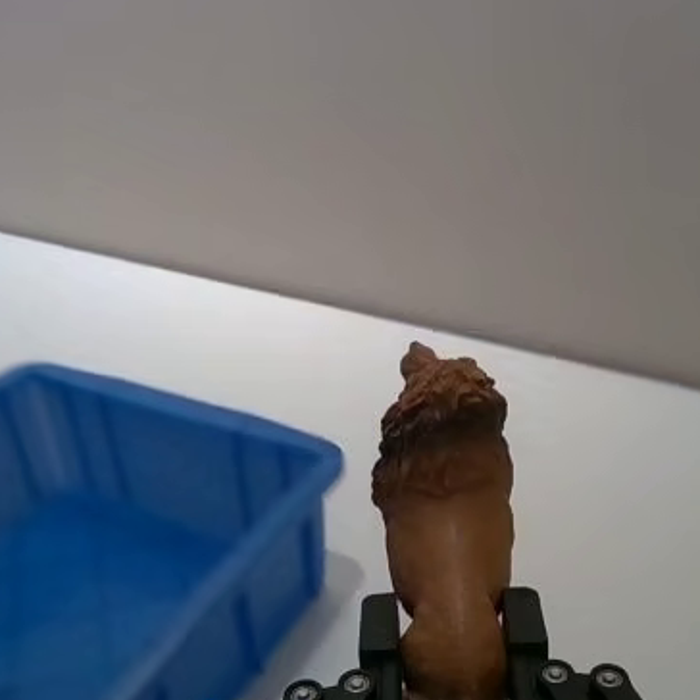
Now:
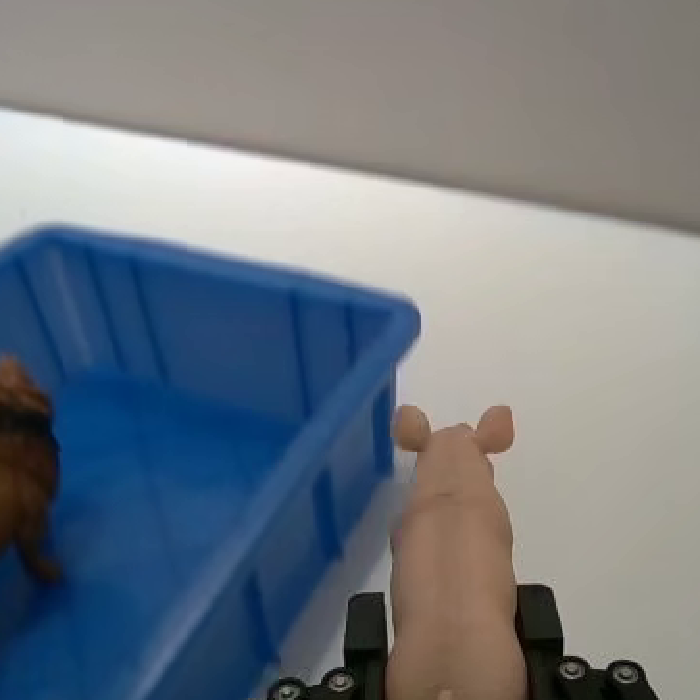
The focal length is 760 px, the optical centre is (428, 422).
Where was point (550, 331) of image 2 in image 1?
hidden
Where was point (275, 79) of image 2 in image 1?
[260, 224]
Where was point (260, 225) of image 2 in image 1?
[235, 355]
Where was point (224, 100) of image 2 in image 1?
[214, 240]
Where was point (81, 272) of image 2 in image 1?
[58, 404]
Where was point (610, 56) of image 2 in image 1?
[550, 218]
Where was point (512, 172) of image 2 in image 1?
[468, 312]
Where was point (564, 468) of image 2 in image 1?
hidden
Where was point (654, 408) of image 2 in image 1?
[570, 540]
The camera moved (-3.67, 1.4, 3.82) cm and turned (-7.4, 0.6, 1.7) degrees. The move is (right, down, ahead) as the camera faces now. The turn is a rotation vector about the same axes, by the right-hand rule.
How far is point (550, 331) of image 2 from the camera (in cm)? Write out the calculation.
In image 1: hidden, so can't triangulate
Estimated depth: about 39.9 cm
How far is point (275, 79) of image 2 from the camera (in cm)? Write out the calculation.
In image 1: (260, 224)
Lens distortion: small
Corrected for the turn = (260, 224) rotated by (7.4, -0.6, -1.7) degrees = (237, 120)
Shift in y = 120 - 79 = 41 px
Pixels from centre = 120 - 422 = -302 px
Depth = (focal length * move down - pixels from centre * move ahead) / shift = (760 * 1.4 - (-302) * 3.82) / 41 = (1064 - (-1153.64)) / 41 = 2217.64 / 41 = 54.1 cm
